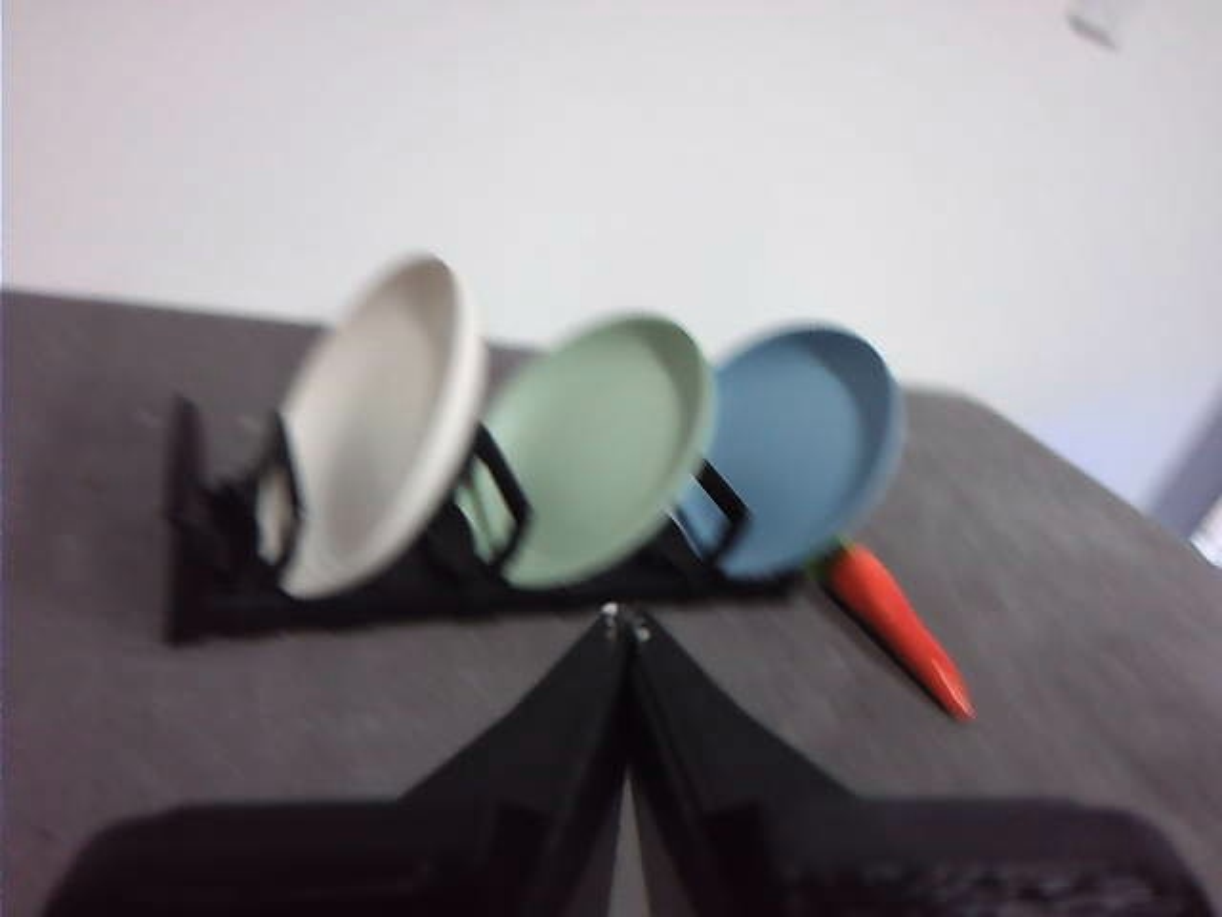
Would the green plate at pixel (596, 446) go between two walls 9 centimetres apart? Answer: Nope.
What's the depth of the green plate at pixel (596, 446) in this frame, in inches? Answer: 22.4
